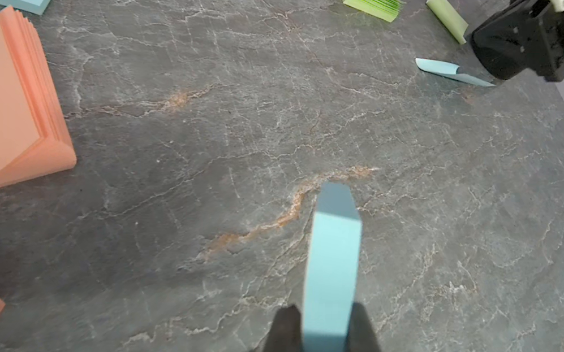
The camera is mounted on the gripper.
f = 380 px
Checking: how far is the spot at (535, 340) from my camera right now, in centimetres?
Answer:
It's roughly 37 cm from the lens.
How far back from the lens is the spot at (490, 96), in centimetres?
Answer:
It's 51 cm away.
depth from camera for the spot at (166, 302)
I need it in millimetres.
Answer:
The depth is 232 mm.
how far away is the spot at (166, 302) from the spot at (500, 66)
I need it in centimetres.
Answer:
They're about 52 cm apart.
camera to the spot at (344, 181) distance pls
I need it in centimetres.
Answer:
Depth: 32 cm.
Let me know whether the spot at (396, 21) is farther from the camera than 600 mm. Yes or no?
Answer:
No.
